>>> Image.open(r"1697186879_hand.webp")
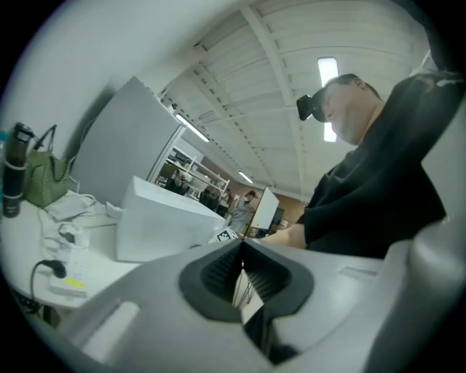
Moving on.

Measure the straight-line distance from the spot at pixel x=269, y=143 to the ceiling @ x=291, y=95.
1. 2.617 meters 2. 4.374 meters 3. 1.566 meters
3
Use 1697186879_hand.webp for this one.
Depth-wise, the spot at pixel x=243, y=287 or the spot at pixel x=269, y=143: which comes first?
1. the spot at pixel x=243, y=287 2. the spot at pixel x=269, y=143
1
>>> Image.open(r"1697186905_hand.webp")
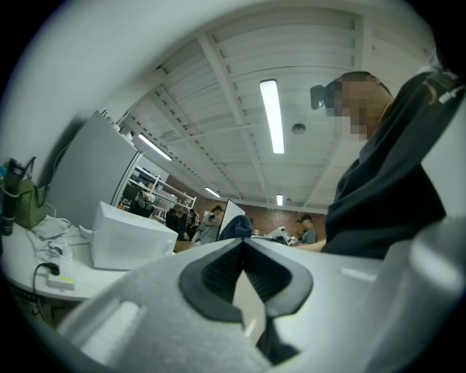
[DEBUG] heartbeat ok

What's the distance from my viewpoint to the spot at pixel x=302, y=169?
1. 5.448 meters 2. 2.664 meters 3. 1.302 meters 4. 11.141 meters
2
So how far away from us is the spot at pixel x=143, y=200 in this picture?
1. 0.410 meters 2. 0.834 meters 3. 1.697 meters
3
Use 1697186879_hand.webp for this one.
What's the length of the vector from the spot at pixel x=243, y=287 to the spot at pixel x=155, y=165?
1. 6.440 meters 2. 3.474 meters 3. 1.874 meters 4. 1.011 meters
4
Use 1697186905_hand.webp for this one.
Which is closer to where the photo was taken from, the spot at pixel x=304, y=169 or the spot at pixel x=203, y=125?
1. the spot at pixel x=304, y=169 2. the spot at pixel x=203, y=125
2
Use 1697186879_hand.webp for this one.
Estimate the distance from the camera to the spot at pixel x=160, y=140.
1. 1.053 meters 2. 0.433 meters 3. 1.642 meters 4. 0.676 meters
4
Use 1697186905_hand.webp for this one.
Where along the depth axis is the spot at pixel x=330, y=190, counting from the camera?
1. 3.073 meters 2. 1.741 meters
1
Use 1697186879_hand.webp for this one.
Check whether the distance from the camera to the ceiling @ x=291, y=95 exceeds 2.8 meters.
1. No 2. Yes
1
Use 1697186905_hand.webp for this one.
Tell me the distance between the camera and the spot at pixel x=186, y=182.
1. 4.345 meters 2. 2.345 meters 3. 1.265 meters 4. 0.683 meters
1
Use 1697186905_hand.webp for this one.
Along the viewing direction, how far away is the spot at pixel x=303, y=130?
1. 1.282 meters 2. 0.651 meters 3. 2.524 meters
1
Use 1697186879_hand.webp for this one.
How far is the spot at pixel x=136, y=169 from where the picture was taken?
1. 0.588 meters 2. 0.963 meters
1
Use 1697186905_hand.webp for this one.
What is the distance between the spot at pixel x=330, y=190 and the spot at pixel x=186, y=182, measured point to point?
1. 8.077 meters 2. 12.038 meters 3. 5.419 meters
3
